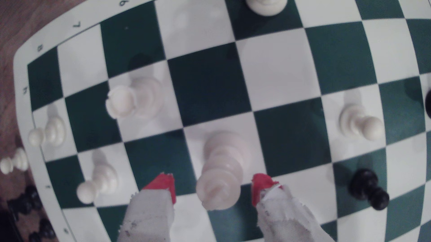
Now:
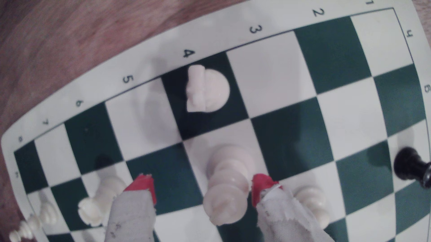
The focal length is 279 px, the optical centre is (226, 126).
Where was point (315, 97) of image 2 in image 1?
[362, 22]
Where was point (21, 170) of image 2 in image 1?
[32, 84]
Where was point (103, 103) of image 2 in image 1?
[152, 2]
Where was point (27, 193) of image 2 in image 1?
[33, 110]
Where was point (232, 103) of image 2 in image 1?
[288, 12]
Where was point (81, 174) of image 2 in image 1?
[109, 77]
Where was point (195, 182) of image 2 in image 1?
[244, 86]
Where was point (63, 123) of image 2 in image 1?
[99, 23]
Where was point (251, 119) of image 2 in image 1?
[306, 29]
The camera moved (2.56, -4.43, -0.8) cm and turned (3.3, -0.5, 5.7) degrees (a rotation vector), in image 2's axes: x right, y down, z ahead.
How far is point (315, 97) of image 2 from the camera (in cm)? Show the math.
Match in image 1: (362, 22)
Lens distortion: too large to triangulate
Depth ≈ 14.1 cm
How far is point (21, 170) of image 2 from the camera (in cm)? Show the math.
Match in image 1: (32, 84)
Lens distortion: too large to triangulate
Depth ≈ 16.1 cm
